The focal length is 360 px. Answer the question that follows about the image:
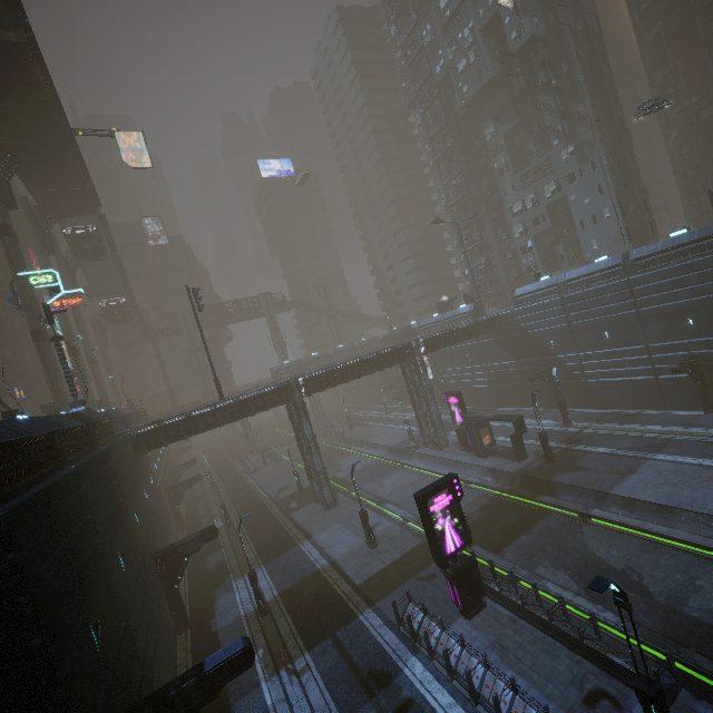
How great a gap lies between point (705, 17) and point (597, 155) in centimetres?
2998

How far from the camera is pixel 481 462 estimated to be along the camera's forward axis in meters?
31.7

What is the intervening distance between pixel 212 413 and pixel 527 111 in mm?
56504

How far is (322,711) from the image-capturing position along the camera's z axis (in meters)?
13.8

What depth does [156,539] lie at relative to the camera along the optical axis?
2372cm

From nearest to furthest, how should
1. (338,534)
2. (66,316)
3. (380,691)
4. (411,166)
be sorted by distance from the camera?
(380,691) < (338,534) < (66,316) < (411,166)

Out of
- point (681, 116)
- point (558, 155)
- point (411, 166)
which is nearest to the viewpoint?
point (558, 155)

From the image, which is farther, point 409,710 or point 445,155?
point 445,155

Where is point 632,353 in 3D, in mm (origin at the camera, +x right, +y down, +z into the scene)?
(24605, -249, 31812)

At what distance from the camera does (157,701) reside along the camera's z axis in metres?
10.3

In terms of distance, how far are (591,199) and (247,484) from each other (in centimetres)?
5641

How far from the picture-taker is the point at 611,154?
45875 millimetres

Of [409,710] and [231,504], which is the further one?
[231,504]

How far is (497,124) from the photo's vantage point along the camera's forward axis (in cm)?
5141

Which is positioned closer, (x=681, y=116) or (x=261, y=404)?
(x=261, y=404)

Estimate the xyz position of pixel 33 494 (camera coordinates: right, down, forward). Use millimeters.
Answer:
(-8220, 3507, 9086)

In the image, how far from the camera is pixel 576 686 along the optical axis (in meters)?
12.0

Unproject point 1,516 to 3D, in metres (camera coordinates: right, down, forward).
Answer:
(-7.45, 3.36, 7.49)

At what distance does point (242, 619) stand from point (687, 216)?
77.2m

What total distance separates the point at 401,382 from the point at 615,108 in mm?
48142

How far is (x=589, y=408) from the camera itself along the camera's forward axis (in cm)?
3684

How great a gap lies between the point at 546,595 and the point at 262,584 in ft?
55.4

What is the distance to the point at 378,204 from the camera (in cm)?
7975
